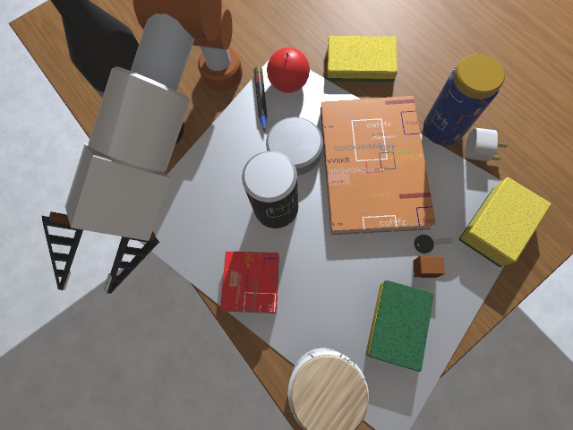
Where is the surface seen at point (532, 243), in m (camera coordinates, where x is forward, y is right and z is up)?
(0.522, 0.346, -0.040)

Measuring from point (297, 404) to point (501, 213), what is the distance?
358 millimetres

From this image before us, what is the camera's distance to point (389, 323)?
18.30 inches

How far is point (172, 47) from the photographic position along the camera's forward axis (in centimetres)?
30.7

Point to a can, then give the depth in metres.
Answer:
(296, 142), 0.545 metres

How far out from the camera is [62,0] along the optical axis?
352 millimetres

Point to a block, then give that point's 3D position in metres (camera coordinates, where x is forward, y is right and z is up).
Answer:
[429,267], at (0.482, 0.186, -0.068)

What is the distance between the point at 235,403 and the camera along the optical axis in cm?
107.4

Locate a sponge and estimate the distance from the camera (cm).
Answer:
(362, 58), 60.1 cm

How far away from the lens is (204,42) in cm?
52.7

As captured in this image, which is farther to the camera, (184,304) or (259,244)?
(184,304)

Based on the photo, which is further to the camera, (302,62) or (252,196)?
(302,62)

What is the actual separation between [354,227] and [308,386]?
8.71 inches

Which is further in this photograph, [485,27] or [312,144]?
[485,27]

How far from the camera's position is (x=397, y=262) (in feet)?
1.707

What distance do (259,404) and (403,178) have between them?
84.2 centimetres

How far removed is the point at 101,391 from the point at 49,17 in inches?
38.87

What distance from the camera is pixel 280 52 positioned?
564 mm

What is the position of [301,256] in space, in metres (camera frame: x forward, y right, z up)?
(0.529, 0.021, -0.059)

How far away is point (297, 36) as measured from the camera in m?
0.650
